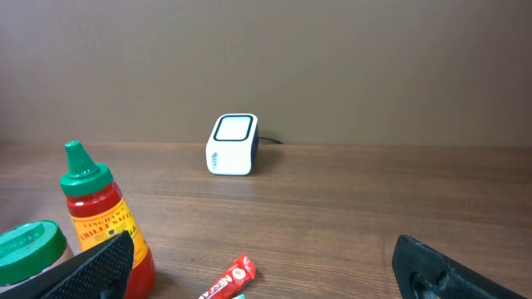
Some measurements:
lateral correction for the bottle at pixel (x=100, y=213)	left
side offset from the gripper to the jar lid at pixel (x=34, y=242)	left by 229 mm
the jar lid at pixel (x=34, y=242) offset from the gripper tips along pointing direction	130 mm
